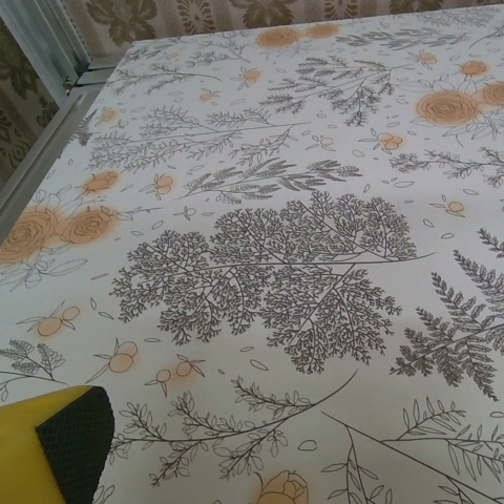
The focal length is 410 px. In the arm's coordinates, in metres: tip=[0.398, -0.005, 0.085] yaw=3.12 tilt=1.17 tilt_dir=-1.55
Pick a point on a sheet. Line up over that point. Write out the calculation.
Sheet: at (309, 240)
Spot straight below the gripper: (330, 476)
Error right in the image ≈ -0.005 m
Error up in the image ≈ 0.112 m
Image right, in the arm's axes = (cos(yaw), sin(yaw)) = (cos(3.12), sin(3.12)) = (-1.000, 0.022)
Image up, in the arm's axes = (-sin(yaw), cos(yaw)) = (-0.022, -1.000)
Move = error right × image right + error up × image up = -0.005 × (-1.000, 0.022) + 0.112 × (-0.022, -1.000) = (0.003, -0.112) m
New position = tip + move = (0.398, -0.005) + (0.003, -0.112) = (0.401, -0.117) m
Length of the move = √(0.003² + (-0.112)²) = 0.112 m
Already lined up (within 0.02 m)? 0.112 ≥ 0.02, so no
